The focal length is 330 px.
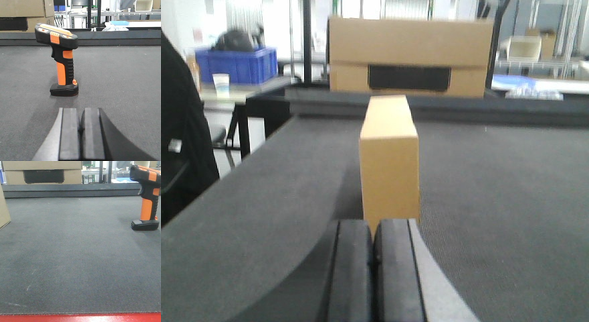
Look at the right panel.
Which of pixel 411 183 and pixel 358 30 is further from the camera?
pixel 358 30

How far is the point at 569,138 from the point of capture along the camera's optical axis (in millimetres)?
834

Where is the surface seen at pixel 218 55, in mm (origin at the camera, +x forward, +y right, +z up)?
(1744, -765, 478)

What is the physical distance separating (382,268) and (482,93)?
100.1cm

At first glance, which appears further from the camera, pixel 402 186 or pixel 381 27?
pixel 381 27

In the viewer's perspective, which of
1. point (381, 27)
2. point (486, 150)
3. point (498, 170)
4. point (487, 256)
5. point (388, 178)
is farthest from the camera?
point (381, 27)

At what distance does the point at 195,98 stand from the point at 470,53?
87.5cm

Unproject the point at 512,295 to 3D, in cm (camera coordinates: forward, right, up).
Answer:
(31.9, 14.0, -14.2)

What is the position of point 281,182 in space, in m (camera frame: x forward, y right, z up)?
(0.564, -0.144, -0.060)

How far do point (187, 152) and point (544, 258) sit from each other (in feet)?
3.343

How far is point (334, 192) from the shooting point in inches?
20.52

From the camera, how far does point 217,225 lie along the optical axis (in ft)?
1.420

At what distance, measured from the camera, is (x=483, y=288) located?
1.073 feet

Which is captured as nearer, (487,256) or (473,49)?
(487,256)

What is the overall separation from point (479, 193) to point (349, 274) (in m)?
0.484

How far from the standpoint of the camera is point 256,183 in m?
0.562

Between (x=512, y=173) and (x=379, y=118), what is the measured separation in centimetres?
35.4

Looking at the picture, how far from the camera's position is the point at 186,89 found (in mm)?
1059

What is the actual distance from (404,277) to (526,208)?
0.462 m

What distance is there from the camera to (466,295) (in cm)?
31.8

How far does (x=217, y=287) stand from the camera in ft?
1.060

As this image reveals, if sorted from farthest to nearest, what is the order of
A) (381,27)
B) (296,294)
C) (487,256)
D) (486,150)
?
(381,27), (486,150), (487,256), (296,294)

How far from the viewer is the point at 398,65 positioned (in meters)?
0.983
